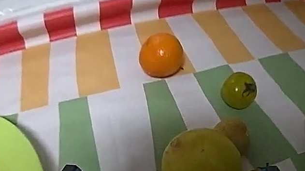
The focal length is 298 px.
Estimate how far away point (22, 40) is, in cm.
31.4
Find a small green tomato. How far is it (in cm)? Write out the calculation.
Pixel: (240, 90)
Opposite edges: (230, 108), (247, 73)
Apparent size = √((247 - 230)² + (108 - 73)²) = 39 px
Real size ≈ 3.1 cm
Depth = focal length × real size / apparent size = 298 × 3.1 / 39 = 23.7 cm
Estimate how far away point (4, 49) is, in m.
0.314
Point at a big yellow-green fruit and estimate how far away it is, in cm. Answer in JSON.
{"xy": [201, 168], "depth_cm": 15.4}
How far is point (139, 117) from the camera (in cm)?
23.8
